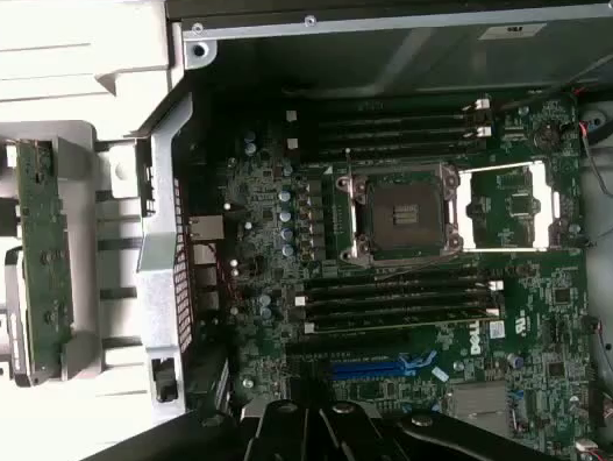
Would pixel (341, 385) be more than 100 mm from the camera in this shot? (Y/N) Y
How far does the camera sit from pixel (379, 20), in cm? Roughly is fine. Estimated at 21 cm.
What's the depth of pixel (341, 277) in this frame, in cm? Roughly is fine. 35 cm or so.
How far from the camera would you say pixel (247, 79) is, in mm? About 283 mm from the camera.
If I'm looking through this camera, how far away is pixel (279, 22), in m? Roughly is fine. The camera is 0.20 m from pixel (279, 22).
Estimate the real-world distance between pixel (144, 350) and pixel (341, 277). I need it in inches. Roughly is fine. Straight line: 7 in.
